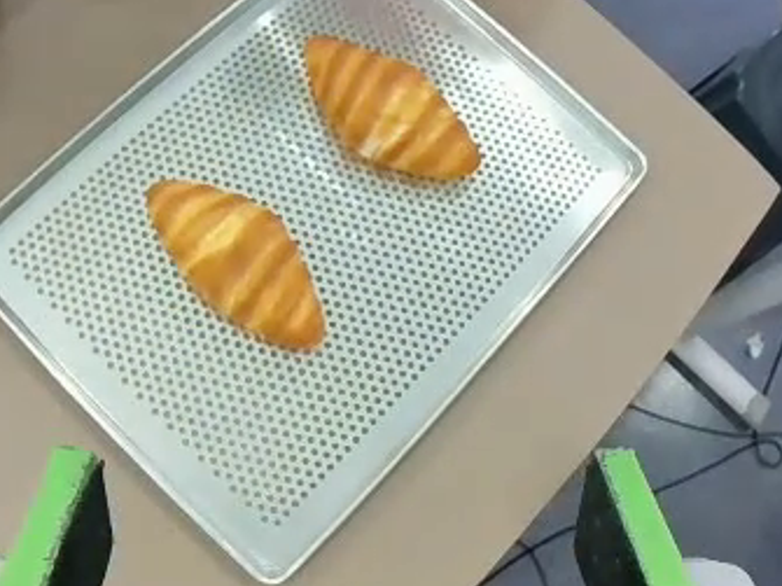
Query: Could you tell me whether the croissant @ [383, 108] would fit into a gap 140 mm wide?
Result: Yes.
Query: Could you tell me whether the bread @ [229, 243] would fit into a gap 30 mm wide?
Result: No.
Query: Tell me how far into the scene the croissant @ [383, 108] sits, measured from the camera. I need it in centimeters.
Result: 56.1
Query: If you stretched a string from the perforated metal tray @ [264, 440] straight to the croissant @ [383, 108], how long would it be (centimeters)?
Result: 23.1
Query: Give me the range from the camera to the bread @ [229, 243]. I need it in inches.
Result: 20.3
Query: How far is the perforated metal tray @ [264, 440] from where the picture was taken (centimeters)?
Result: 53.2
